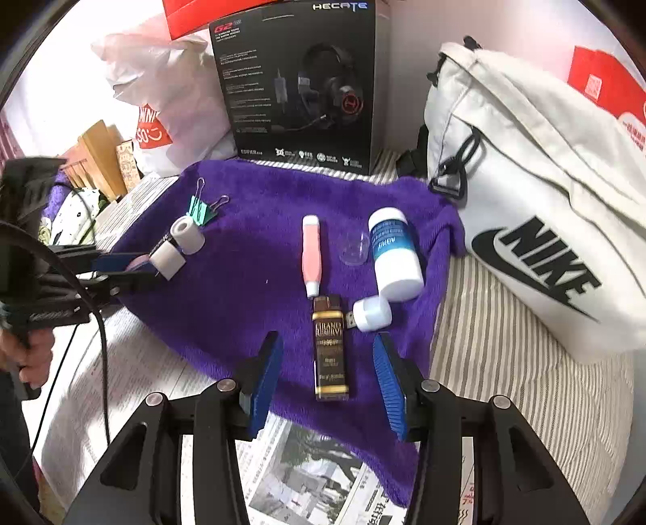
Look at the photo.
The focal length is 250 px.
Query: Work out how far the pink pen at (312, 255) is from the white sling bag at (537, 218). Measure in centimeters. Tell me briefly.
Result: Looks like 18.8 centimetres.
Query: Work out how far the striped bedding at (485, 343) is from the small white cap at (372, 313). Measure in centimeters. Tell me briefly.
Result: Looks like 10.8 centimetres.
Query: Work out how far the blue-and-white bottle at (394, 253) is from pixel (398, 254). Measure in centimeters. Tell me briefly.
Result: Looks like 0.3 centimetres.
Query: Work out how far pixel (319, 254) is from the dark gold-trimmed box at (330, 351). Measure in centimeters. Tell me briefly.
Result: Looks like 8.6 centimetres.
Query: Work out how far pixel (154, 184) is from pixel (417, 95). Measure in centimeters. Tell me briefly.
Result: Looks like 45.3 centimetres.
